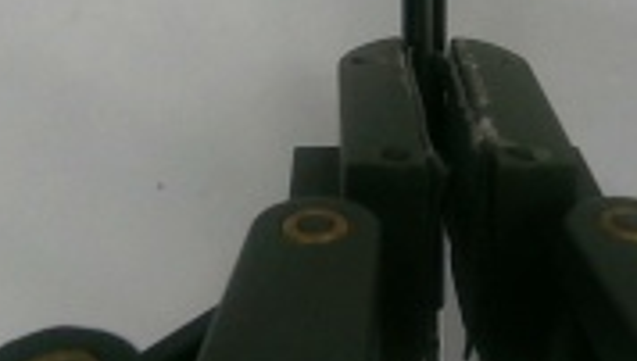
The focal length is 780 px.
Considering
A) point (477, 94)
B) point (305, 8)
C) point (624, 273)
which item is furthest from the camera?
point (305, 8)

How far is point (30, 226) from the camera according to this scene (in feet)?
0.44

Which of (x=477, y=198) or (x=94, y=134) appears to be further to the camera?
(x=94, y=134)

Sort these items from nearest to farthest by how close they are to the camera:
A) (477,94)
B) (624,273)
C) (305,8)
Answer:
1. (624,273)
2. (477,94)
3. (305,8)

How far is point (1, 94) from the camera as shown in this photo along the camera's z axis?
0.437 feet

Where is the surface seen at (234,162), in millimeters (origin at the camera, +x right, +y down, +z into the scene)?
(-13, -3, 128)

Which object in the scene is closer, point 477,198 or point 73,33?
point 477,198

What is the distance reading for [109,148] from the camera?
0.13m

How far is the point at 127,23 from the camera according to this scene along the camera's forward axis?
0.426ft

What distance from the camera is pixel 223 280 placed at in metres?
0.13

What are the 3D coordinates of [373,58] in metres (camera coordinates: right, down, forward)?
(0.008, -0.016, 0.104)

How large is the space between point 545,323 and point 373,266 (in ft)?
0.08

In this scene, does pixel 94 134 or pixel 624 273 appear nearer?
pixel 624 273

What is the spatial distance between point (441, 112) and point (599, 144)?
33mm

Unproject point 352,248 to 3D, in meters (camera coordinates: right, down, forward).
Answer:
(0.003, 0.006, 0.073)

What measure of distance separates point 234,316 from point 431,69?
0.05 meters

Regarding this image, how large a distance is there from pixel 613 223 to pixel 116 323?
8.6 centimetres

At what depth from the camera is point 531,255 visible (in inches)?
3.18

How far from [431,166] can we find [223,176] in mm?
53

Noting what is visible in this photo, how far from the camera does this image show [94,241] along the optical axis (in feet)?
0.43

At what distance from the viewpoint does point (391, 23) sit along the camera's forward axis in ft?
0.41

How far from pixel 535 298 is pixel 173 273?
0.07 meters

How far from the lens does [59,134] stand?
0.13 meters
